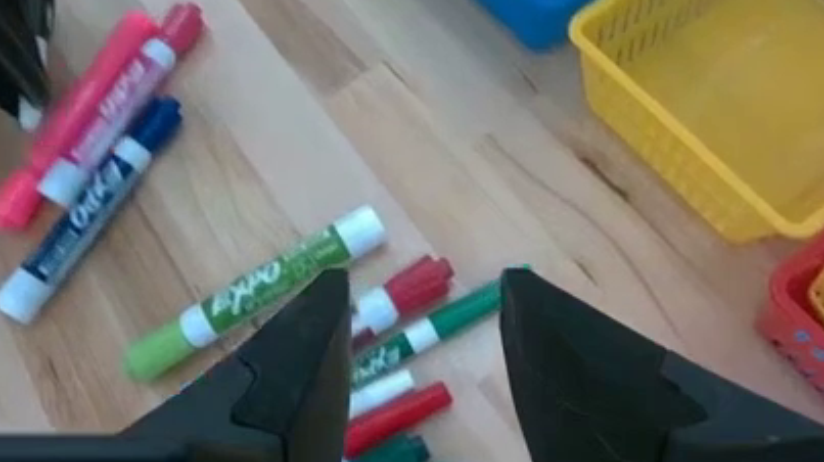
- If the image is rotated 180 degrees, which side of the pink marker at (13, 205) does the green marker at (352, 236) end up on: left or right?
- Left.
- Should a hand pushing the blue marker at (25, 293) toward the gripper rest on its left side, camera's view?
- Yes.
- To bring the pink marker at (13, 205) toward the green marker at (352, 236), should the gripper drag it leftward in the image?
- No.
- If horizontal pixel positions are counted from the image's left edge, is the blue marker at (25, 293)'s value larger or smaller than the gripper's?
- Smaller.
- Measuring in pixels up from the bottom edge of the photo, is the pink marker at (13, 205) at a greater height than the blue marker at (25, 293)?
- Yes.
